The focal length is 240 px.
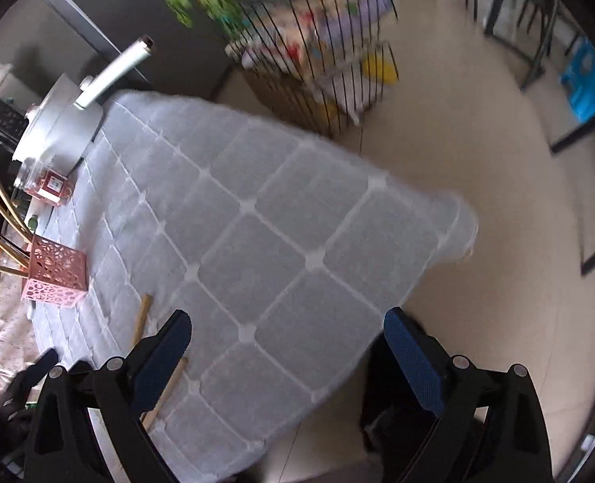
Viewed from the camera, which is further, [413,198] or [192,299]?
[192,299]

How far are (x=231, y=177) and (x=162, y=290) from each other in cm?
11.9

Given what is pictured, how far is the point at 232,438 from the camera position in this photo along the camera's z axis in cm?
13.8

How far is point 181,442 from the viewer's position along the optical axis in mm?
143

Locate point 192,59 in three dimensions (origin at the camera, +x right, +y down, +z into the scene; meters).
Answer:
(-0.324, -0.581, 0.559)

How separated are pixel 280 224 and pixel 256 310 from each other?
0.06 m

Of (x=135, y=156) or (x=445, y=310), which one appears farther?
(x=445, y=310)

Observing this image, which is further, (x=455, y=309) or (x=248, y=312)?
(x=455, y=309)

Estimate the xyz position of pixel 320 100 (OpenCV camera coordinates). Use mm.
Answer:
(44, -259, 393)

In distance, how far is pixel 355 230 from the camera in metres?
0.16

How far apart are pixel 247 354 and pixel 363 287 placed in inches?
3.60

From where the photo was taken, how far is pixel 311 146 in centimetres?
18.9

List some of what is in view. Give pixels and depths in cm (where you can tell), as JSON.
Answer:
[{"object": "long handle", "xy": [115, 72], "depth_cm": 27.3}, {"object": "red-filled jar", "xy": [50, 183]}]

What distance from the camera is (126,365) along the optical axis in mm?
58

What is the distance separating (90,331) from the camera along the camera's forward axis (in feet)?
0.71

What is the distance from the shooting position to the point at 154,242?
0.21 meters

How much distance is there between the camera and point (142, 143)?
0.28m

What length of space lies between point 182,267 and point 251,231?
0.07m
